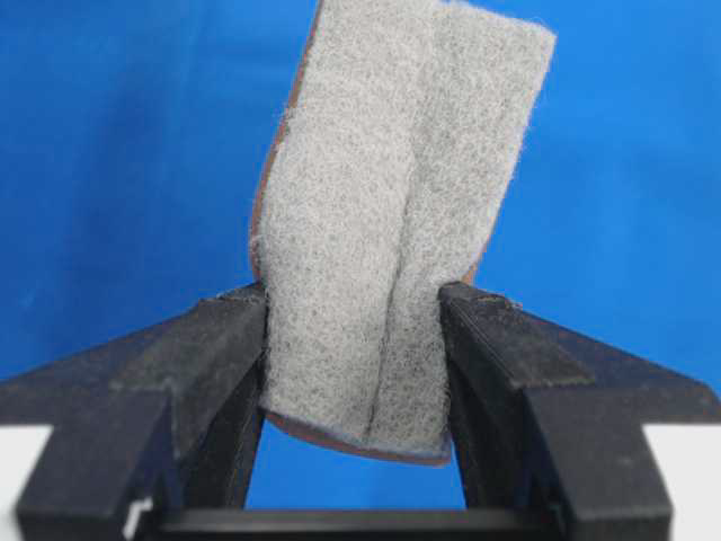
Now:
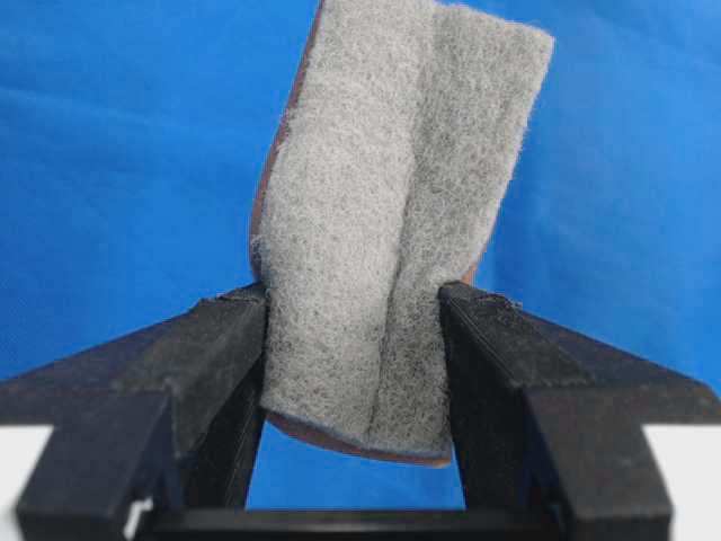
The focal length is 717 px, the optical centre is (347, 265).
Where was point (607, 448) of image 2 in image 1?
on the gripper
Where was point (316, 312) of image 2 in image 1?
moved
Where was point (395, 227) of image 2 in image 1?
moved
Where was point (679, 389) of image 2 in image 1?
on the gripper
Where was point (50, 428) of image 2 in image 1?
on the gripper
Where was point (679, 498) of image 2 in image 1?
on the gripper
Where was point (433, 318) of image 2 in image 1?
moved
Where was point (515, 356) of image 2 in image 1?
on the gripper
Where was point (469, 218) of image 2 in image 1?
moved
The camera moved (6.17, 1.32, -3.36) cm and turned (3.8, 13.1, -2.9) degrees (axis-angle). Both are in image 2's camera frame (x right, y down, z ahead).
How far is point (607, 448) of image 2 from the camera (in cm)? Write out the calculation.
Match in image 1: it moves with the camera, so can't triangulate
Depth ≈ 8.3 cm
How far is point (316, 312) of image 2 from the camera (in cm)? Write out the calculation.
Match in image 1: it moved, so can't triangulate
Depth ≈ 14.1 cm
